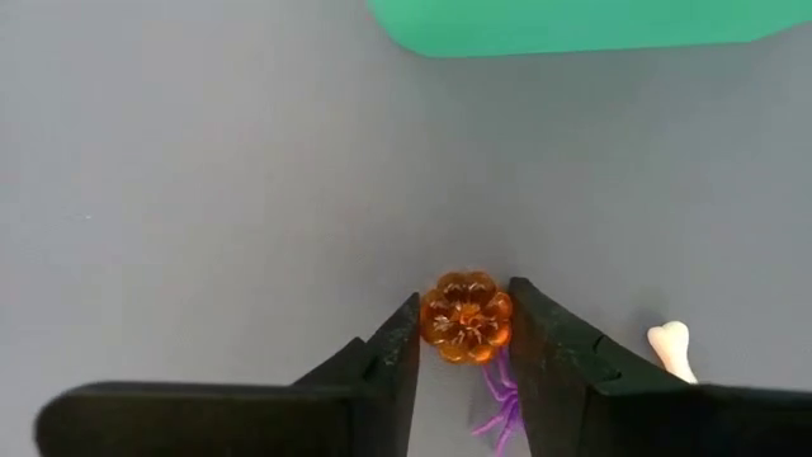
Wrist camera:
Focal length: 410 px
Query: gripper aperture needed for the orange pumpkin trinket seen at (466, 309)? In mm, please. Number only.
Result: 20
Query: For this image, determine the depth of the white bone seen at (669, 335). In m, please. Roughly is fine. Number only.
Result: 0.10
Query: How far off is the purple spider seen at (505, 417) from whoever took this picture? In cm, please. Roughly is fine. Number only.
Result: 11
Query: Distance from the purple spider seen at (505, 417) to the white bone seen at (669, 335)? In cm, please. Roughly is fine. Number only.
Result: 4
